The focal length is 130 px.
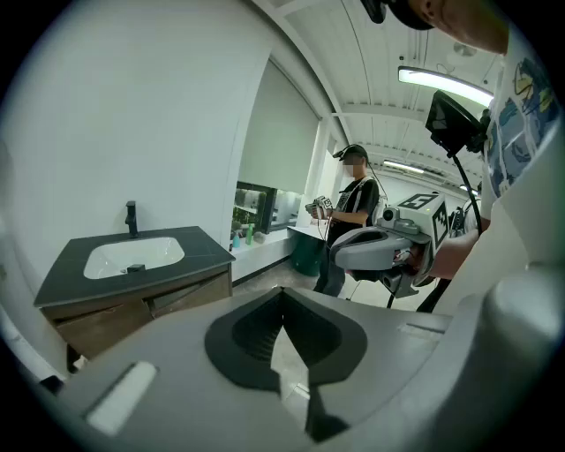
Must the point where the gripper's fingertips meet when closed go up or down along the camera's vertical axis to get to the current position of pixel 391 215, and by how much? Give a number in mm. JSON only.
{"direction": "up", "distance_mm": 66}

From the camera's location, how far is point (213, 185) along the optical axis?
84.8cm

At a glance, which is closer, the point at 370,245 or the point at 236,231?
the point at 370,245

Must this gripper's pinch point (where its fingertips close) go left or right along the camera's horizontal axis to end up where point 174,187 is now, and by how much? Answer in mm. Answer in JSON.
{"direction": "left", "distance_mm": 650}

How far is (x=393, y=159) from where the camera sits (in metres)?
3.09

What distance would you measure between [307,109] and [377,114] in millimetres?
1203

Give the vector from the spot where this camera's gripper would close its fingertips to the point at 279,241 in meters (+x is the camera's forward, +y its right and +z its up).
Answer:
(1.673, -0.059, -0.175)

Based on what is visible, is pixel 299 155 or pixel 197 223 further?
pixel 299 155

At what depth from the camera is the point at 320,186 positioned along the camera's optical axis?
2.67 m

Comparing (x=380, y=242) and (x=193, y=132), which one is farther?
(x=193, y=132)

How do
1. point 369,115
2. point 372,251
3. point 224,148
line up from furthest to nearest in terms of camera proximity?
point 369,115 → point 224,148 → point 372,251

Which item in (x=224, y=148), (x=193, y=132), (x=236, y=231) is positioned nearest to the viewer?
(x=193, y=132)

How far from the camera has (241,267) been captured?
1333 millimetres

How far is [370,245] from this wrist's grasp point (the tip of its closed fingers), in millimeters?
100

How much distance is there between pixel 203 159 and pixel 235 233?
2.708 ft

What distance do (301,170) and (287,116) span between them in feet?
2.81

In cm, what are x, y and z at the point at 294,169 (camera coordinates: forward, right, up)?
(192.8, 17.0, 84.3)

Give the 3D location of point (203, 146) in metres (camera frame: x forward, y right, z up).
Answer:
(0.703, -0.506, 0.494)

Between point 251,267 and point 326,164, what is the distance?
2.52 m

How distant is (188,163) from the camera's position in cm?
66.9

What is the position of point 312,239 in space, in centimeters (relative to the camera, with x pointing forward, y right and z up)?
(188.0, 41.5, -21.8)

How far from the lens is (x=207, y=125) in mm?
665

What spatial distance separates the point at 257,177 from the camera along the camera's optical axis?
1.42 meters

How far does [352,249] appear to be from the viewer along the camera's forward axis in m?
0.14

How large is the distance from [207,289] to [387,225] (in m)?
0.63

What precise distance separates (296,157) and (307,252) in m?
1.43

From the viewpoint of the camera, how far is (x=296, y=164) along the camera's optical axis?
1.94 meters
